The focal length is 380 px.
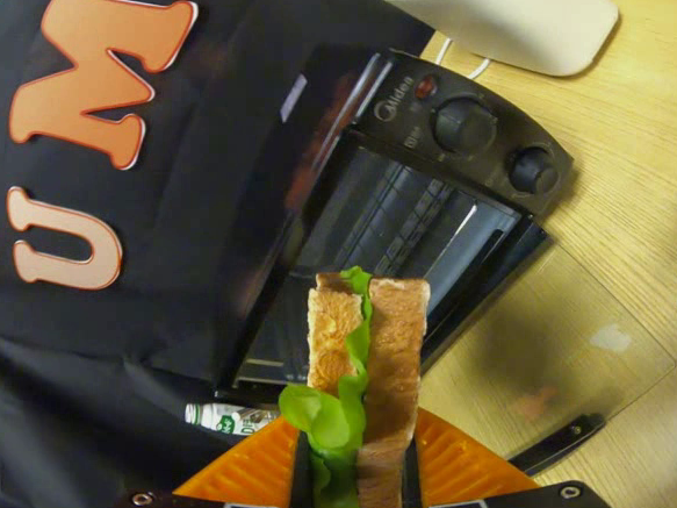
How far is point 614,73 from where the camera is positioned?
0.224 metres

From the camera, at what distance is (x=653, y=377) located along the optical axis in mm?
162

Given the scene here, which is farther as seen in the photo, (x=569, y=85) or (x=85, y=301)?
(x=85, y=301)

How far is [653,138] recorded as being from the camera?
19.3 cm

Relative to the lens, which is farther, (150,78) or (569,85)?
(150,78)

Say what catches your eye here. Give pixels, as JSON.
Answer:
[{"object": "black toaster oven", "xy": [409, 215]}]

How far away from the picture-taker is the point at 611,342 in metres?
0.197

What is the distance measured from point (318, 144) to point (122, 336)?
0.977m

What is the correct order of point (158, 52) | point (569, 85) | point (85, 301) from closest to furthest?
point (569, 85)
point (158, 52)
point (85, 301)

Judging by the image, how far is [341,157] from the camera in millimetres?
193

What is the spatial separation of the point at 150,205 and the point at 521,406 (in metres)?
0.710

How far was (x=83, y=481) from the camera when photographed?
0.626m

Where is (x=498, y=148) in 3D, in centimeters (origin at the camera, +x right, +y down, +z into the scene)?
(9.6, -7.3, 20.6)

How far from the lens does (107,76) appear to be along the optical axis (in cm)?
48.5

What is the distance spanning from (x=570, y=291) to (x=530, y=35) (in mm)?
233

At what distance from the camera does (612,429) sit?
17.2 cm

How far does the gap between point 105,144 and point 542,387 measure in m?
0.745

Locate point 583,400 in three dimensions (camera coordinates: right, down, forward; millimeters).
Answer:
(164, 114, 199)
